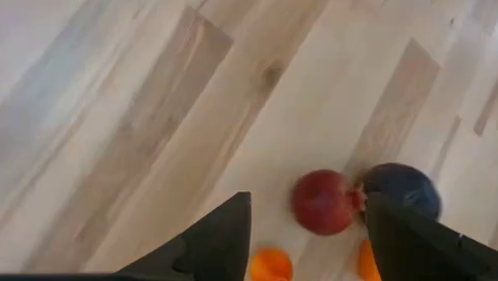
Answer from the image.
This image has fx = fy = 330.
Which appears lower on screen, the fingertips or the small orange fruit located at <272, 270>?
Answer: the small orange fruit located at <272, 270>
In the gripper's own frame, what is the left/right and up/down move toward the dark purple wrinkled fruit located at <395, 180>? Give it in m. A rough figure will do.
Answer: 0.07 m to the right, 0.05 m down
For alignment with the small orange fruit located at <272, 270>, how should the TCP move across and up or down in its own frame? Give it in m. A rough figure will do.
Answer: 0.02 m to the left, 0.10 m down
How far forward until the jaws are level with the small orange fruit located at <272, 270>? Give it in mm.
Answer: 89 mm
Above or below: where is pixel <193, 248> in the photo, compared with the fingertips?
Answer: below
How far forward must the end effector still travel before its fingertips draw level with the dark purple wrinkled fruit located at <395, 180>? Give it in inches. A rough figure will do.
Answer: 5 in
